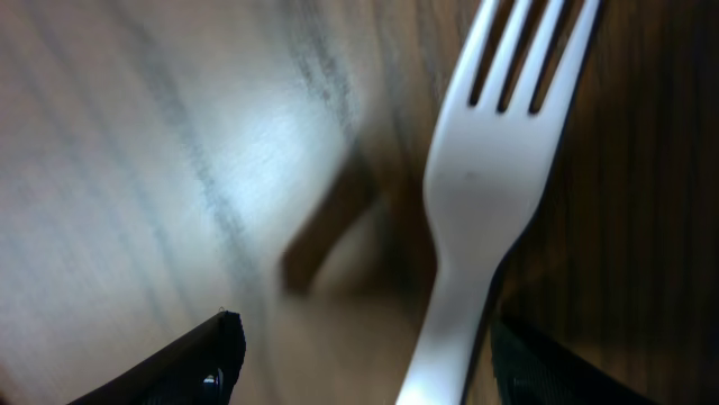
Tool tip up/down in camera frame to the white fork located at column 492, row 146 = up
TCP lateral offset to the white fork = 3 centimetres to the right
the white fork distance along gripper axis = 1 centimetre
